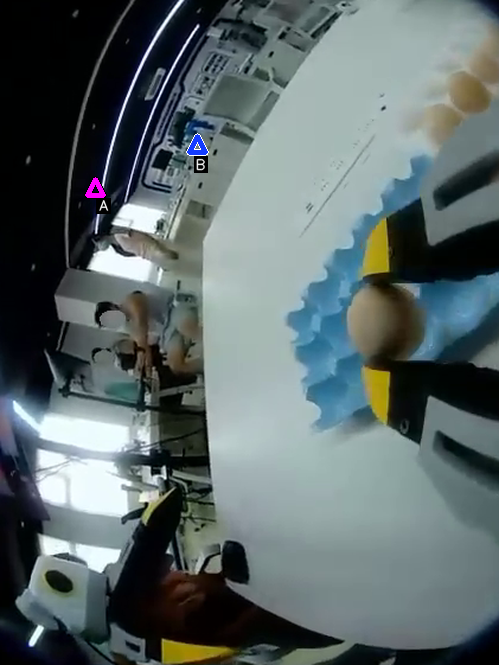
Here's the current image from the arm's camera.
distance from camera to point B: 1942 mm
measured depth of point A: 3719 mm
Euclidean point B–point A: 3330 mm
